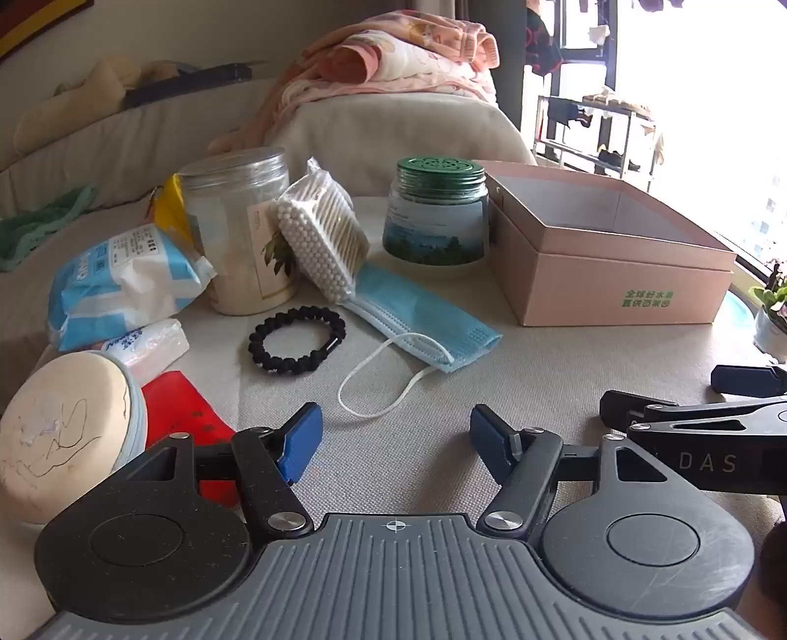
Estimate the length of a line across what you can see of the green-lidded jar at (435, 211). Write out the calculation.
True span ≈ 7.1 cm
Edge pixels: (388, 211), (486, 211)
Span in the image = 486 − 388 = 98 px
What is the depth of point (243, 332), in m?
0.222
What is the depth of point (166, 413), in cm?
15.8
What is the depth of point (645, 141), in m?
1.631
